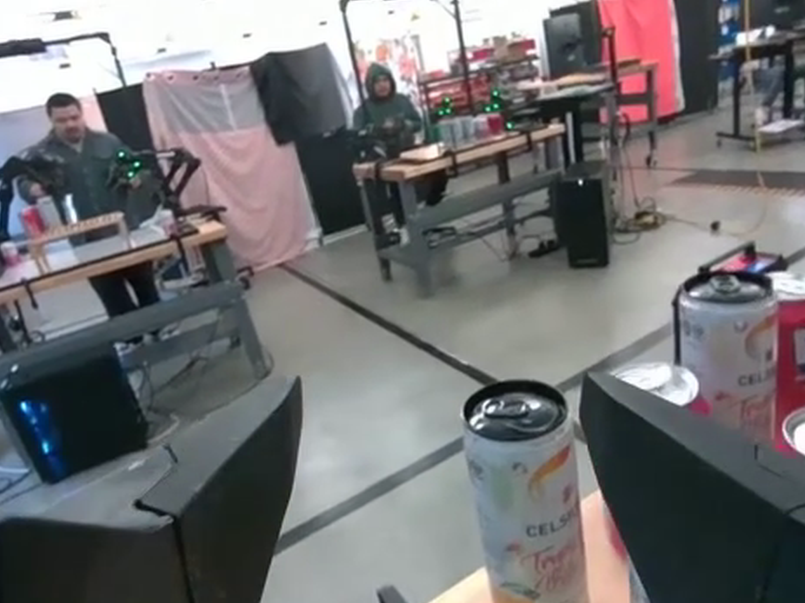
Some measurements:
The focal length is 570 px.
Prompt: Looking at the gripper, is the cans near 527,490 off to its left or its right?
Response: Right

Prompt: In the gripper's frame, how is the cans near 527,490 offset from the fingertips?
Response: Right by 53 millimeters, down by 124 millimeters, forward by 130 millimeters

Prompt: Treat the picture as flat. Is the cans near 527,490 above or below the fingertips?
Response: Below

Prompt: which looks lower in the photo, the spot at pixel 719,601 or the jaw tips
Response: The spot at pixel 719,601

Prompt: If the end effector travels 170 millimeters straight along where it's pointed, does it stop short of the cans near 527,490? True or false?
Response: False

